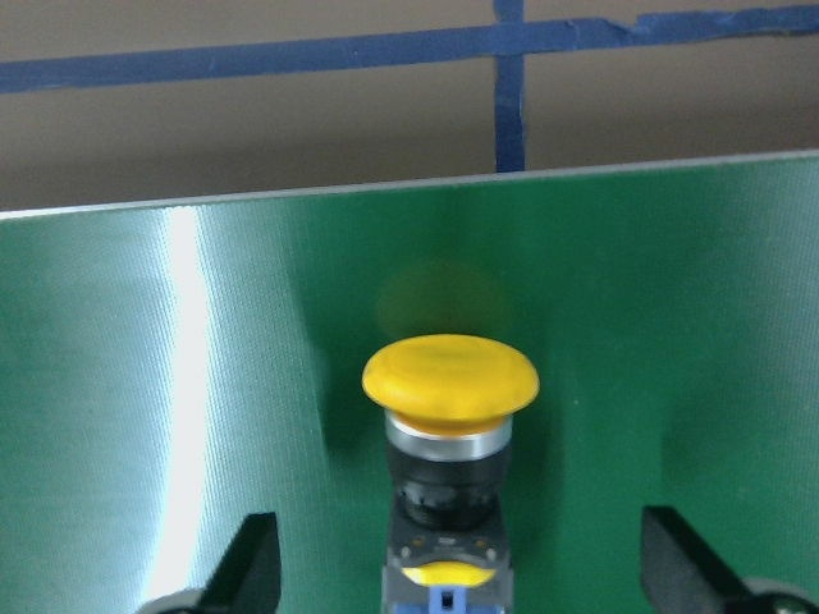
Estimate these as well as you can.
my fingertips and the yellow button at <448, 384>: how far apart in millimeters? roughly 49 millimetres
